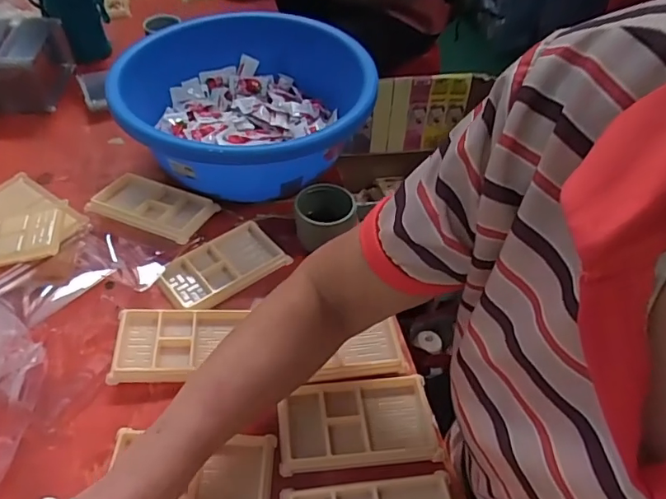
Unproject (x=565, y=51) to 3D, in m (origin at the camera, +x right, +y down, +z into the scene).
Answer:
(0.115, -0.098, 0.260)

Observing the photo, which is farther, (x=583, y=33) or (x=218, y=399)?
(x=218, y=399)

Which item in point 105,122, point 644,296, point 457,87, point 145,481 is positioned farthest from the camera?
point 457,87

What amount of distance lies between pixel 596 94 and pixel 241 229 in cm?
41.9

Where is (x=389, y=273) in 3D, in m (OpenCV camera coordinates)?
(0.038, 0.017, 0.347)

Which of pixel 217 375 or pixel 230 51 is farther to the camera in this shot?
pixel 230 51

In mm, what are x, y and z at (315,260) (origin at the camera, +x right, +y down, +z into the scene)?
(-15, 9, 401)

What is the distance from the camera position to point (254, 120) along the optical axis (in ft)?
2.356

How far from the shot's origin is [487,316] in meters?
0.302

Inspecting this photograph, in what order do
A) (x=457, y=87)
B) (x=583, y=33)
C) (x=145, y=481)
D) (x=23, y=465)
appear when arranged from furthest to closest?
1. (x=457, y=87)
2. (x=23, y=465)
3. (x=145, y=481)
4. (x=583, y=33)

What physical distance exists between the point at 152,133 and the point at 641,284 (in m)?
0.464

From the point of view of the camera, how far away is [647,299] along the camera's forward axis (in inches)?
8.53

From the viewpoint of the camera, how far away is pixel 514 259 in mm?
280

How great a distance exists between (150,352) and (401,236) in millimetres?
282

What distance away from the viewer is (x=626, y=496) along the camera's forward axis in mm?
231

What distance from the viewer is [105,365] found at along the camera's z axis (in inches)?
18.35

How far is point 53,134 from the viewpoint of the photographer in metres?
0.717

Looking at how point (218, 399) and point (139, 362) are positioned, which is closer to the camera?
point (218, 399)

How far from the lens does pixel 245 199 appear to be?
618 millimetres

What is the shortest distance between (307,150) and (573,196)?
0.350 meters

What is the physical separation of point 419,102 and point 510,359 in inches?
35.10

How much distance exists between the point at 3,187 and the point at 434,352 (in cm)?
76.5

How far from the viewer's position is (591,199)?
0.219 m
